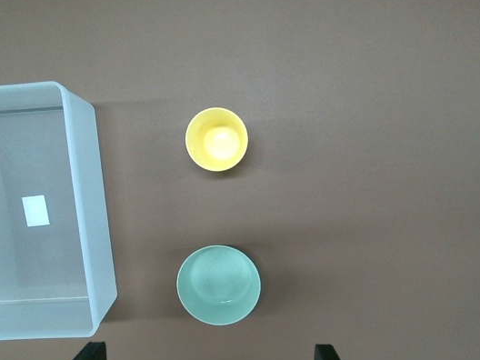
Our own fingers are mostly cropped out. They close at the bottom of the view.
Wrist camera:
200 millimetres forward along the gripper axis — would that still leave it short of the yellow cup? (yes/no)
yes
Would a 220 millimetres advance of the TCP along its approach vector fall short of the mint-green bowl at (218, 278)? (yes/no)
yes
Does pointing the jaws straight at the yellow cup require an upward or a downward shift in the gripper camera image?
up
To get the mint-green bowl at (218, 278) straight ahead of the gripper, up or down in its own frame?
down
